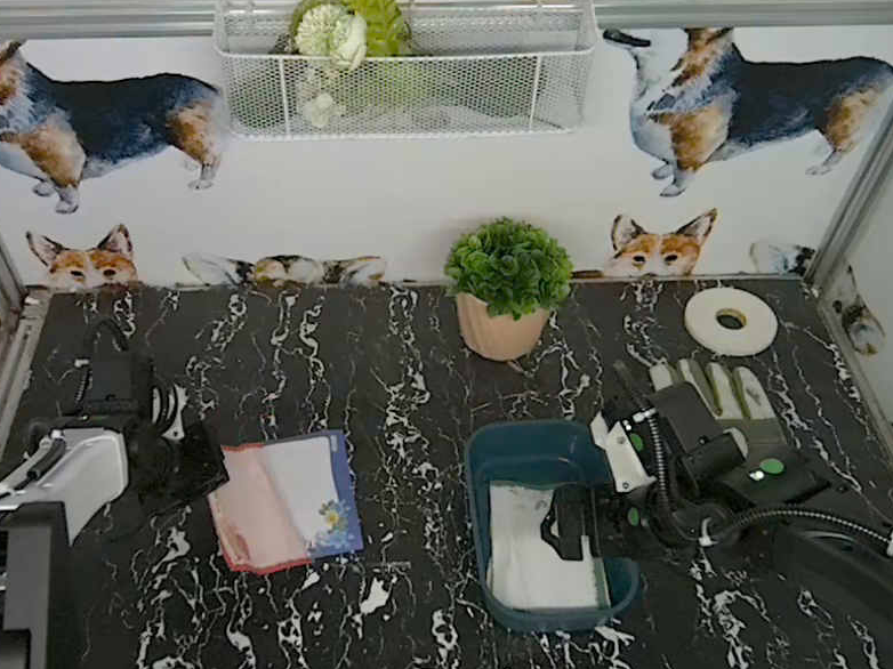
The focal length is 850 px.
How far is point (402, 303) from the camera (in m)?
1.228
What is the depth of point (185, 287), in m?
1.254
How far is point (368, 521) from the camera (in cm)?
99.8
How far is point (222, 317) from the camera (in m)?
1.210
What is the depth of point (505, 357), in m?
1.145
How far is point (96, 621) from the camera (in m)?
0.923
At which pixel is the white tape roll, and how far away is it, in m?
(722, 322), 1.182 m
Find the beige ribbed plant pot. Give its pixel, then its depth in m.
(489, 333), 1.099 m
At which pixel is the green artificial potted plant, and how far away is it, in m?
(513, 267), 1.018 m
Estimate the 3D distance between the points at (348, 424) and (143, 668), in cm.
37.3
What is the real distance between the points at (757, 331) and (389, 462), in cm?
55.1
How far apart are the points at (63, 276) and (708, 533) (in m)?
0.998
